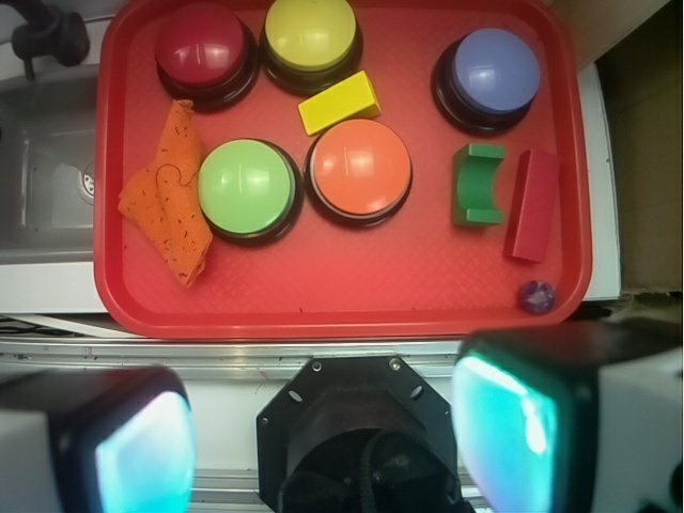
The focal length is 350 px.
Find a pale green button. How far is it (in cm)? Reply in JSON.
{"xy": [246, 188], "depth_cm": 25.7}
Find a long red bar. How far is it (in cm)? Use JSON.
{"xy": [533, 203], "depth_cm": 28.0}
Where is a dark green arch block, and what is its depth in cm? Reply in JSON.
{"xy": [478, 186], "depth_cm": 28.2}
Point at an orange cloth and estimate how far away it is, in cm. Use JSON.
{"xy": [170, 208], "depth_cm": 25.2}
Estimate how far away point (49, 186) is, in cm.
29.2
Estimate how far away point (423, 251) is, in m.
0.292
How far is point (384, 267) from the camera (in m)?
0.291
